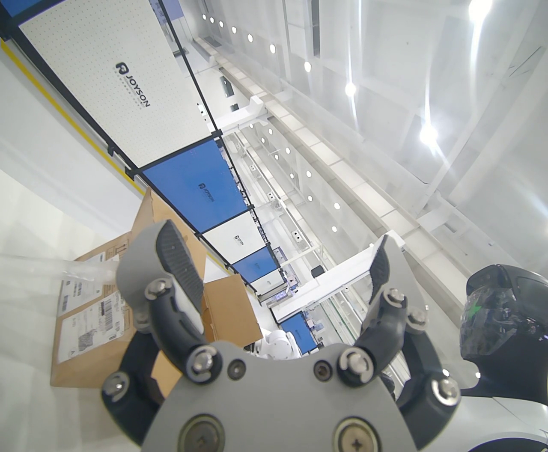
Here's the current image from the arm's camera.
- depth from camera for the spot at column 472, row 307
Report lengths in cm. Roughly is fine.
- ~43cm
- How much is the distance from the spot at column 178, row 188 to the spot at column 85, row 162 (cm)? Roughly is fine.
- ~114cm
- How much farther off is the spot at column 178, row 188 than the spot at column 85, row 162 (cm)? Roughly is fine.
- ~111cm
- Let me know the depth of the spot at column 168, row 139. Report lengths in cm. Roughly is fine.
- ~224cm
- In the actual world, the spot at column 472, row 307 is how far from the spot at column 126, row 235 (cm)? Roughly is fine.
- ~76cm
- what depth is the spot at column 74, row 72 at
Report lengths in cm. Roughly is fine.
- ~152cm
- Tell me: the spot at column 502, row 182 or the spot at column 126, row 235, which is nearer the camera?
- the spot at column 126, row 235
